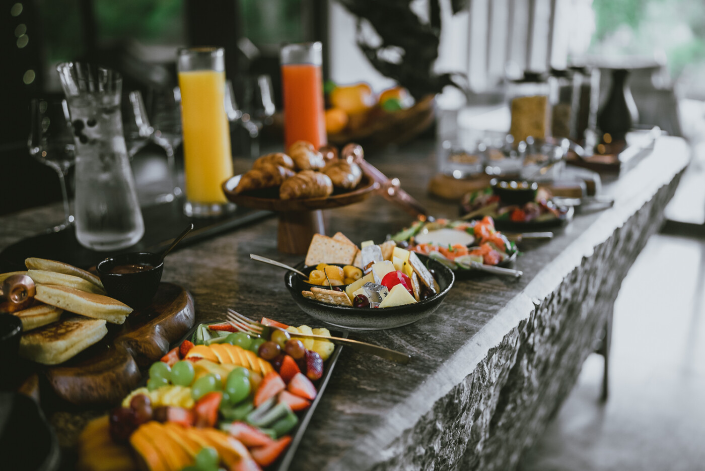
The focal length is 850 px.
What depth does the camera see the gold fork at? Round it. 0.91 m
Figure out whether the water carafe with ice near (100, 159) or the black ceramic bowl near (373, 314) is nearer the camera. the black ceramic bowl
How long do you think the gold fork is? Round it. 0.20 m
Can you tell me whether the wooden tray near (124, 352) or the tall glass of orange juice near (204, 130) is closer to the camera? the wooden tray
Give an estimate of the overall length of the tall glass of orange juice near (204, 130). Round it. 0.27 m
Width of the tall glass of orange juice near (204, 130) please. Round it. 0.07 m
